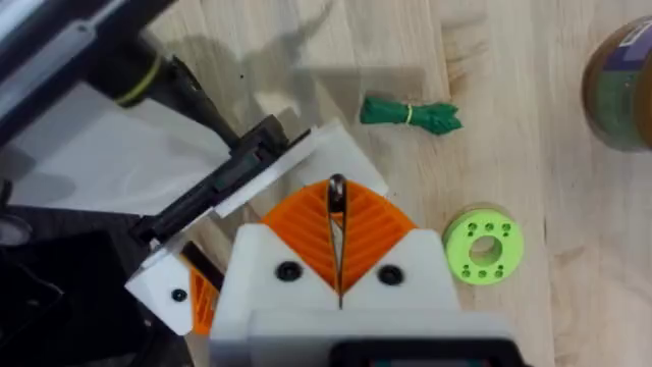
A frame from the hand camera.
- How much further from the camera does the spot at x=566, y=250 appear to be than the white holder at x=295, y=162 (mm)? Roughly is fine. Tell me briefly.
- The spot at x=566, y=250 sits 238 millimetres further back.
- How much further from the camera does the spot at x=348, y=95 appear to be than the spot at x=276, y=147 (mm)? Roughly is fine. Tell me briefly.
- The spot at x=348, y=95 sits 180 millimetres further back.
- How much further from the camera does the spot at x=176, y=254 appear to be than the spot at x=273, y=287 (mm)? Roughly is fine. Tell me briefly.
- The spot at x=176, y=254 sits 105 millimetres further back.
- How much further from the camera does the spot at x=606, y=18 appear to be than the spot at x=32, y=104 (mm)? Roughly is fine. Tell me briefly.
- The spot at x=606, y=18 sits 291 millimetres further back.
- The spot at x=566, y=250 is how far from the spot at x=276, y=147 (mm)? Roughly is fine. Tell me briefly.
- Roughly 406 millimetres.
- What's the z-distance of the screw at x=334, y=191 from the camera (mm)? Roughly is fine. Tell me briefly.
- 185 millimetres or so.
